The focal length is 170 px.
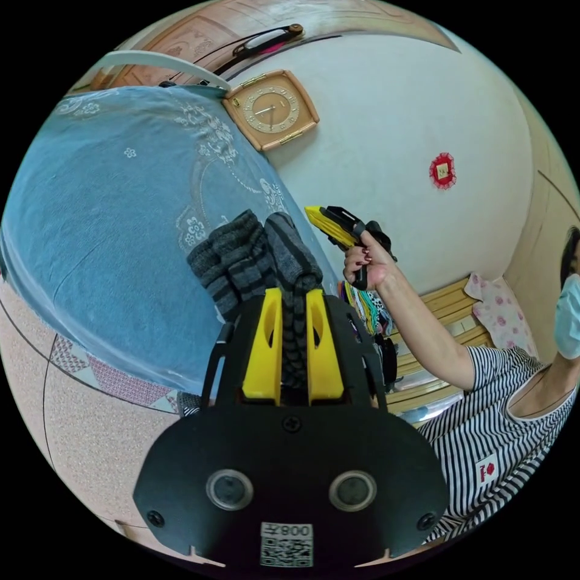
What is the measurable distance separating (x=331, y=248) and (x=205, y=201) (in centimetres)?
132.2

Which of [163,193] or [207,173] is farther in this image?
[207,173]

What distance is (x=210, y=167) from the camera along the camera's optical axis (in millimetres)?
380

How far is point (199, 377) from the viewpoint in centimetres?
23.4

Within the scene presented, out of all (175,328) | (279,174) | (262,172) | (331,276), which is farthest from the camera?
(331,276)

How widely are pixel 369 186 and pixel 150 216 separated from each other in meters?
1.36

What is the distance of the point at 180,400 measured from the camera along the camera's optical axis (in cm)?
65.5

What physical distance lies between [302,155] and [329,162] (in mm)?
188

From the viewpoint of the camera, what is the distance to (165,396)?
619 millimetres

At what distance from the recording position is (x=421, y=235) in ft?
4.36

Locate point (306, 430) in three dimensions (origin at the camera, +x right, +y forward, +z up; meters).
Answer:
(0.005, 0.044, -0.045)

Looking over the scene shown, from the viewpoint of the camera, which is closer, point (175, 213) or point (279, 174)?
point (175, 213)

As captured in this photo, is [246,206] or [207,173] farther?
[246,206]

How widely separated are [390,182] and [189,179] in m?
1.35

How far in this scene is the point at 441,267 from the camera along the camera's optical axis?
5.232ft

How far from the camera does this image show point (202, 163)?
0.35 meters

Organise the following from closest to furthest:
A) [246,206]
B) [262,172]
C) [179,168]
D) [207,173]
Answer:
[179,168] → [207,173] → [246,206] → [262,172]

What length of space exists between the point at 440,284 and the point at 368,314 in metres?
1.60

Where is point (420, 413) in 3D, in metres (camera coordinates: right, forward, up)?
(1.556, 1.327, -1.468)

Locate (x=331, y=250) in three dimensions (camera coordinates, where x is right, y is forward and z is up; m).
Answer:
(0.379, 1.527, 0.370)

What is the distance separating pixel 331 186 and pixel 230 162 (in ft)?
2.76

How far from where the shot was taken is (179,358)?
0.20m

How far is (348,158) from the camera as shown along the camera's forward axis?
0.93m
